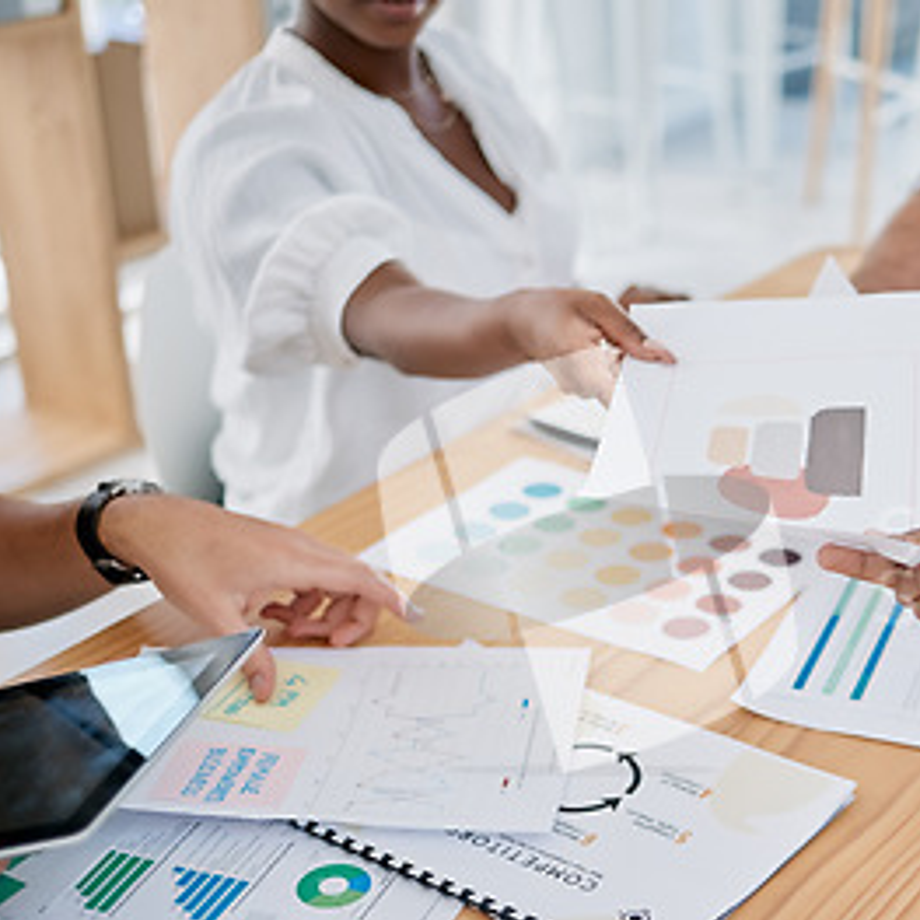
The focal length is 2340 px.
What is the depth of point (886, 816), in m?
1.144
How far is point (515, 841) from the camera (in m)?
1.112
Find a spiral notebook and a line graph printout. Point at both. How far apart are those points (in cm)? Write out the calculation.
Spiral notebook: at (627, 841), depth ≈ 111.2 cm
Line graph printout: at (386, 739), depth ≈ 116.9 cm
Gap across the image ≈ 13.2 cm
Depth gap = 116.9 - 111.2 = 5.7 cm
Distance = sqrt(gap across the image^2 + depth gap^2) = sqrt(13.2^2 + 5.7^2) = 14.4 cm
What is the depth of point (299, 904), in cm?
107.3
